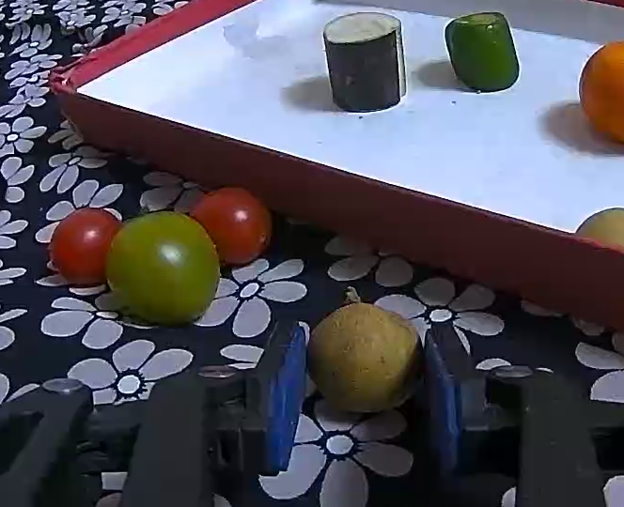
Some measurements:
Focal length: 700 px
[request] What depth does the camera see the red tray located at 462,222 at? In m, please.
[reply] 0.185 meters
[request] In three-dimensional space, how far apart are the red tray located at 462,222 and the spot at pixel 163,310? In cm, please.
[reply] 8.8 centimeters
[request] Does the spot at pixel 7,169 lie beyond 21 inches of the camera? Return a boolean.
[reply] false
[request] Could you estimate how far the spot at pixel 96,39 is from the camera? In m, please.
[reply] 0.413 meters
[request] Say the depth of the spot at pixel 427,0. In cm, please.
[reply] 36.3 centimeters
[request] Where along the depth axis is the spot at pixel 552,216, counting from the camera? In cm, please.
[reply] 22.1 centimeters
